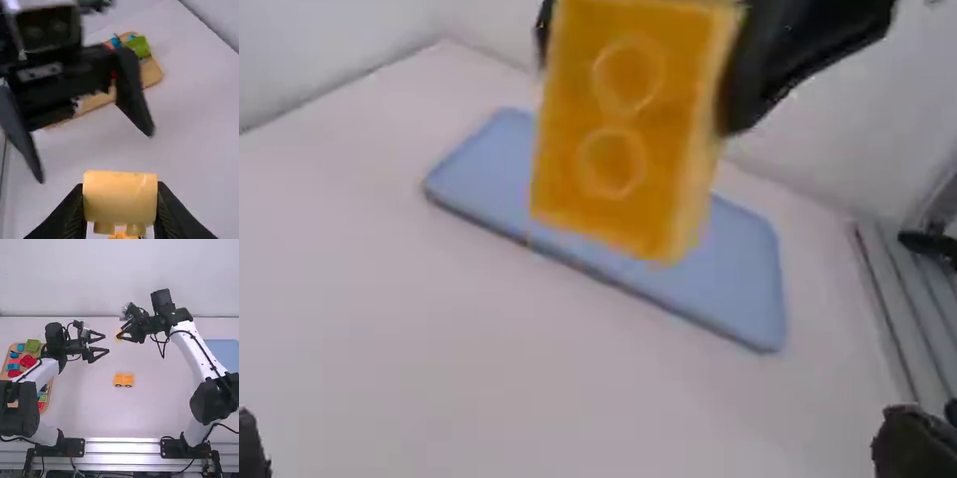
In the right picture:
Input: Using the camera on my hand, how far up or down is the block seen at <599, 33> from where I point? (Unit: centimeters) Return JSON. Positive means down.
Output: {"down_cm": -5.3}
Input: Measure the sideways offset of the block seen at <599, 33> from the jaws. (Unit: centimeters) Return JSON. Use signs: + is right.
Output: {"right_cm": 0.4}
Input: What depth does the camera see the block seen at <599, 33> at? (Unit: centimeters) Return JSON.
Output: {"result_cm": 10.8}
